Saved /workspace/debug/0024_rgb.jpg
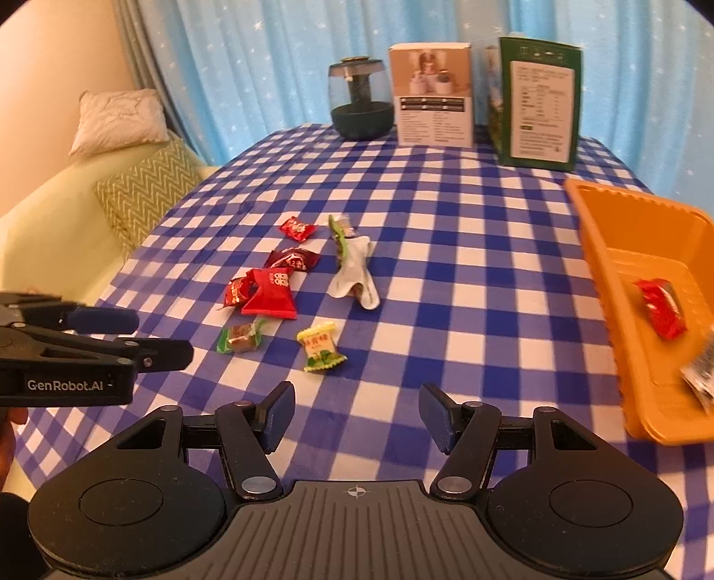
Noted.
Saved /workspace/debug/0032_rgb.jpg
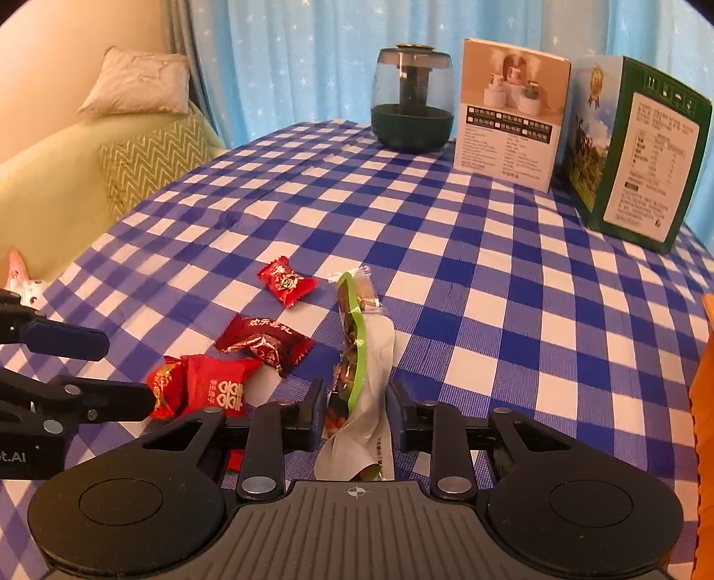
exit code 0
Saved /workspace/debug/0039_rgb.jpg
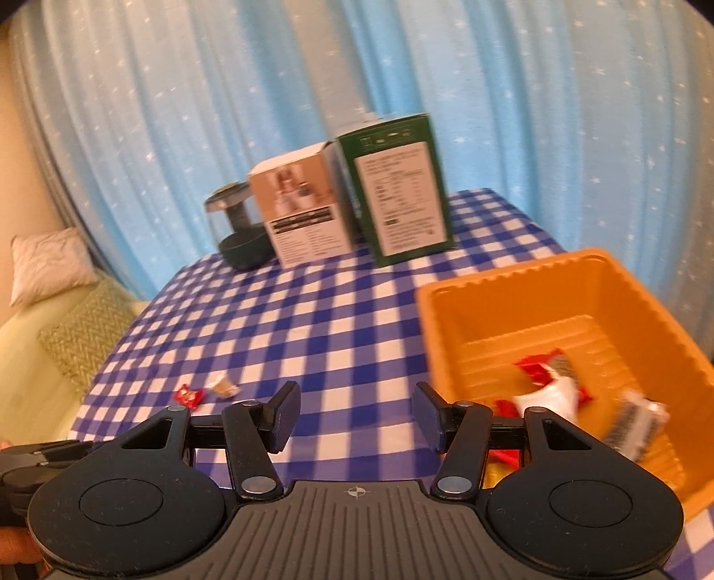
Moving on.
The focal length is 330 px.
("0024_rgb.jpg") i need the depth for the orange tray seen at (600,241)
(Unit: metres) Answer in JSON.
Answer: {"value_m": 0.203}
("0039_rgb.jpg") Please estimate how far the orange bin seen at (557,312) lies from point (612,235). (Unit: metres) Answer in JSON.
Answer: {"value_m": 0.571}
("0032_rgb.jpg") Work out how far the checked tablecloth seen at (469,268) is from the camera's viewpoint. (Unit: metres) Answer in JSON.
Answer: {"value_m": 0.246}
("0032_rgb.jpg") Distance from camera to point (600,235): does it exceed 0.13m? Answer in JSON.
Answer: {"value": true}
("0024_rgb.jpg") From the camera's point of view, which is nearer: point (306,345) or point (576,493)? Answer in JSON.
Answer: {"value": "point (576,493)"}
